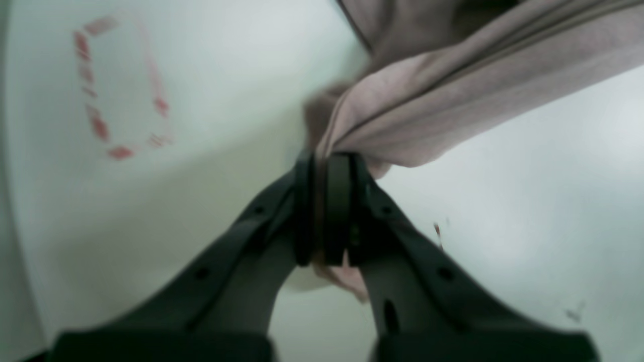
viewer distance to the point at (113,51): 29.4 cm
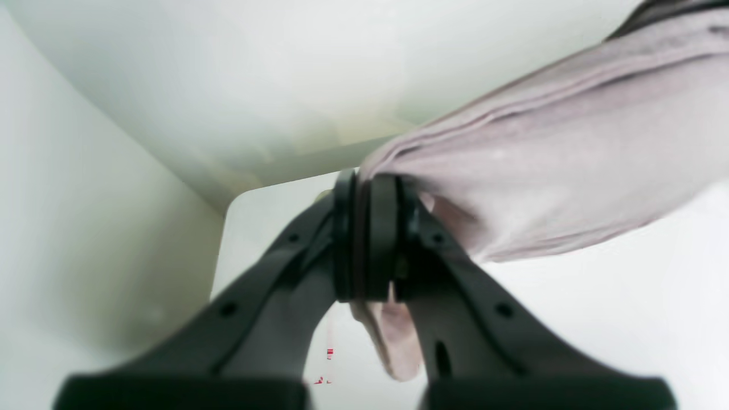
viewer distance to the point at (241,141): 67.1 cm
